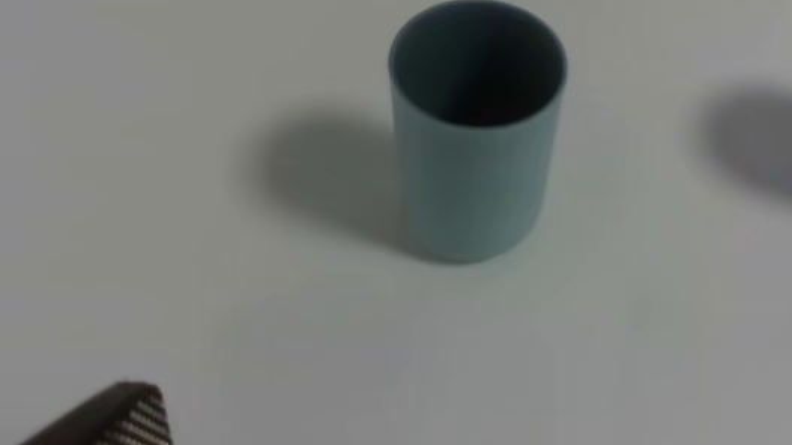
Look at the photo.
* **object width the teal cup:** 6.1 cm
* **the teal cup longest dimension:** 10.8 cm
